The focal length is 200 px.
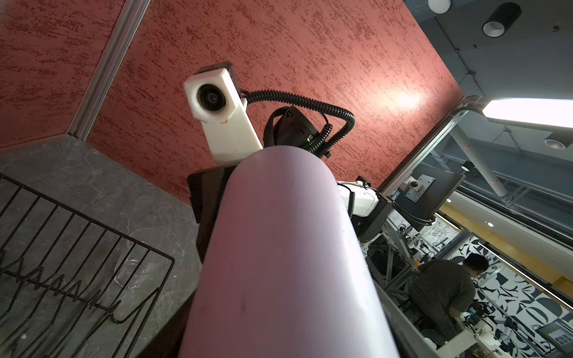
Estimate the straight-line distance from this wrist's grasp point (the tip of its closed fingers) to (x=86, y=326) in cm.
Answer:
43.7

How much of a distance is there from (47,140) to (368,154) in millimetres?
1012

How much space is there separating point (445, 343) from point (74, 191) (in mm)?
699

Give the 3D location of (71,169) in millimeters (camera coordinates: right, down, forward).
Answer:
(-549, -19, 518)

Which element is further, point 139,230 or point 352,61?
point 352,61

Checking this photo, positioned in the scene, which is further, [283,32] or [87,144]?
[87,144]

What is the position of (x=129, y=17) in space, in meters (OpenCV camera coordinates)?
(-0.425, -0.411, 0.550)

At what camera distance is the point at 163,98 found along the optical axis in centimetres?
65.3

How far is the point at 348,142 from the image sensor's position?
0.787 m

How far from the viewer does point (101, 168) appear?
1.908 feet

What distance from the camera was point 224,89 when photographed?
0.152 metres

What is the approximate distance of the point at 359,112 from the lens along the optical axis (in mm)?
750

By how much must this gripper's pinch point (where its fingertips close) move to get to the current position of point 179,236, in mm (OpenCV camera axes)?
(-309, 110, 500)

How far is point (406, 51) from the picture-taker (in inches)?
27.34

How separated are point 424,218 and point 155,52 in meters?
1.015

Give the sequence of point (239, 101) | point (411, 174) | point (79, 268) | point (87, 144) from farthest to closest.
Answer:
point (411, 174) > point (87, 144) > point (79, 268) > point (239, 101)

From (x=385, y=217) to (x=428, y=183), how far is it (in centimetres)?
52.4

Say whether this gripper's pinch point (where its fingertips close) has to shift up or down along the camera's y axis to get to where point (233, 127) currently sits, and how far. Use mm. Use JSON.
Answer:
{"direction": "up", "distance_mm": 92}

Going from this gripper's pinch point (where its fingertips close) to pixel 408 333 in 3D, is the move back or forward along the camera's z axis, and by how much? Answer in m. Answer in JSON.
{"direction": "back", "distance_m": 0.026}

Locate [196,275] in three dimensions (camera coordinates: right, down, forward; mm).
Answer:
(-233, 243, 534)

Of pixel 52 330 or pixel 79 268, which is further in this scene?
pixel 79 268

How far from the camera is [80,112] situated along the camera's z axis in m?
0.612

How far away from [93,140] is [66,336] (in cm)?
58.8

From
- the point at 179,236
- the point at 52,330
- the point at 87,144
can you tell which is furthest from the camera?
the point at 87,144

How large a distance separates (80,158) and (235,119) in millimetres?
659

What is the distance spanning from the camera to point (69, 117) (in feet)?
1.960

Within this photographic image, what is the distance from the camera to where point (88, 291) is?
365 millimetres
